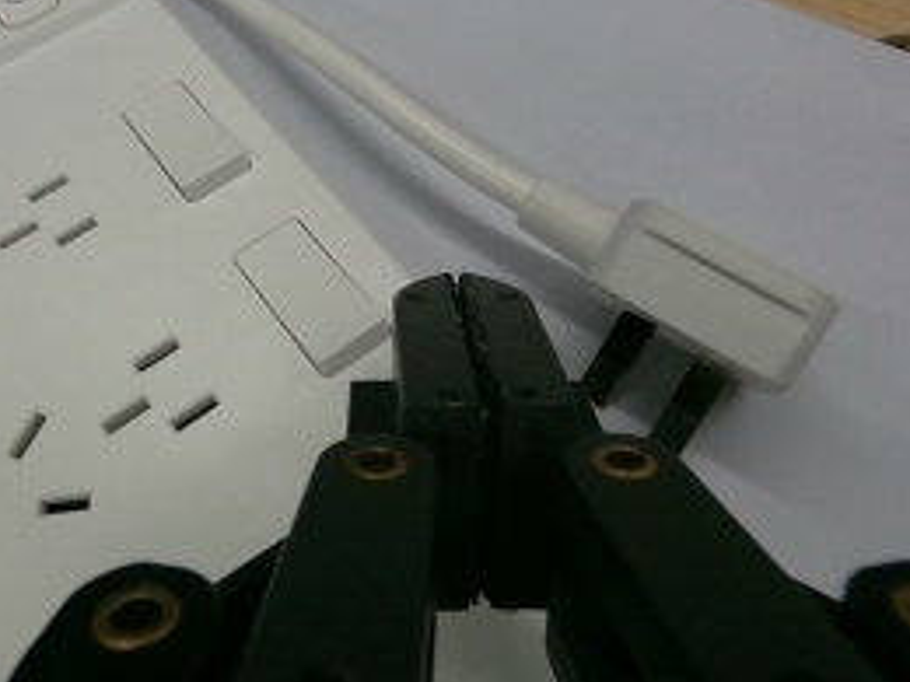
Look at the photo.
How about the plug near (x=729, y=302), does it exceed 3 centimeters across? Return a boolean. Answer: False
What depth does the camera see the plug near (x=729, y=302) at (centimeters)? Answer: 11.5 centimeters or so.
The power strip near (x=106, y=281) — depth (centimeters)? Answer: Maybe 13.2 centimeters.
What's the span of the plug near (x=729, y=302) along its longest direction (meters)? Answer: Estimated 0.052 meters.
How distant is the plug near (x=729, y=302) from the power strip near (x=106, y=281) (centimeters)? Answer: It's about 10.2 centimeters.
